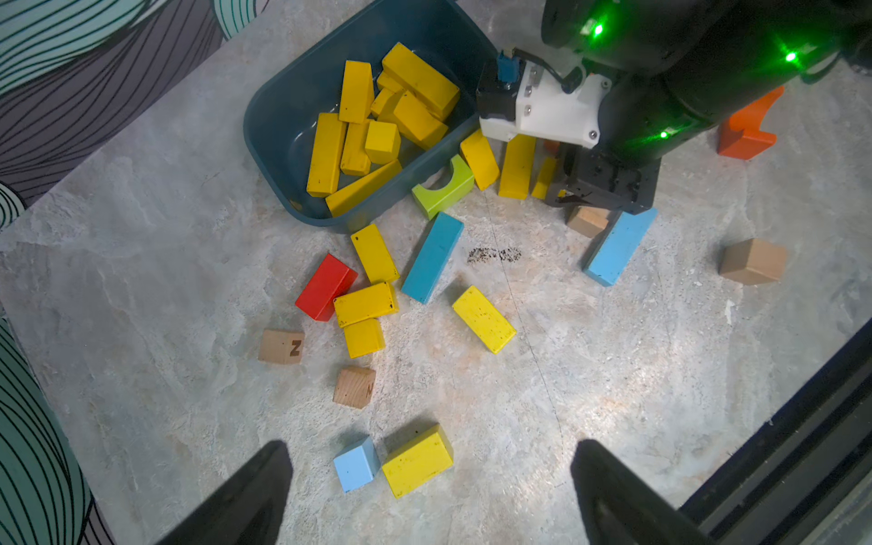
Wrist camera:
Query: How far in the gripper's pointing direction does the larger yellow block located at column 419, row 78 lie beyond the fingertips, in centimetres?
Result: 31.9
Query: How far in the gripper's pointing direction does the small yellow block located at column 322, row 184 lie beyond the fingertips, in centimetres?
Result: 27.8
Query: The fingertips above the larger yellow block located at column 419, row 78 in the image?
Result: no
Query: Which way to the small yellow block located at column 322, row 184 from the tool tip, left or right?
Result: left
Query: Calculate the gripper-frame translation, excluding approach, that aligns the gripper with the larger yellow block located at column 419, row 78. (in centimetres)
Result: left 1.3, up 11.7
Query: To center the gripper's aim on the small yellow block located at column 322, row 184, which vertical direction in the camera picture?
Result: up
